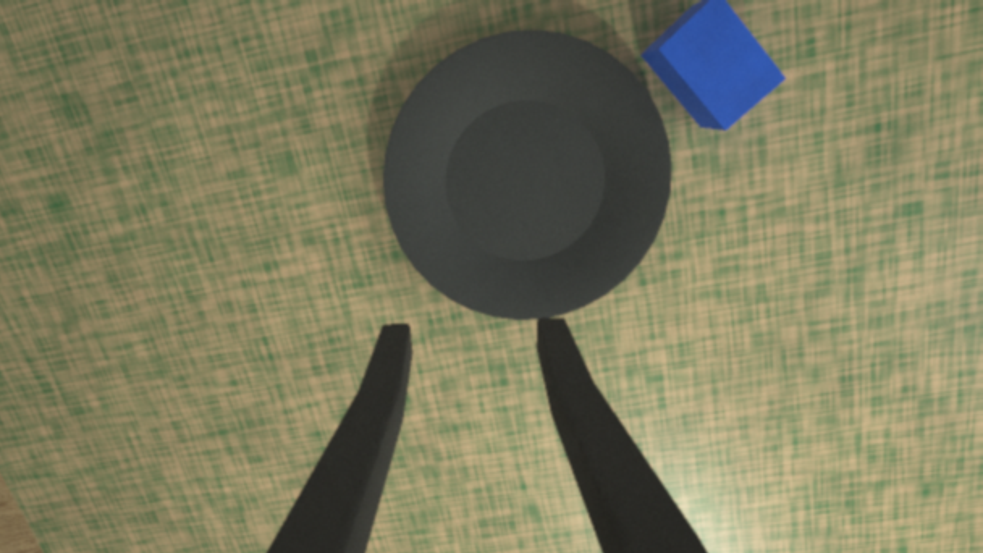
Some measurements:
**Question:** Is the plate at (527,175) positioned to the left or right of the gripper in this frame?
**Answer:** right

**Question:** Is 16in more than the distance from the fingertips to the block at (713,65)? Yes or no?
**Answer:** Yes

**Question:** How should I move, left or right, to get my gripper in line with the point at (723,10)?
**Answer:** right

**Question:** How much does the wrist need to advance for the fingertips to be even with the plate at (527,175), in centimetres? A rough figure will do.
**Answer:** 28

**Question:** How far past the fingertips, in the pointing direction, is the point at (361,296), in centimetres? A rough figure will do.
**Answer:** 28

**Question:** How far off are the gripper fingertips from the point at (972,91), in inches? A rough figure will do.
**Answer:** 17

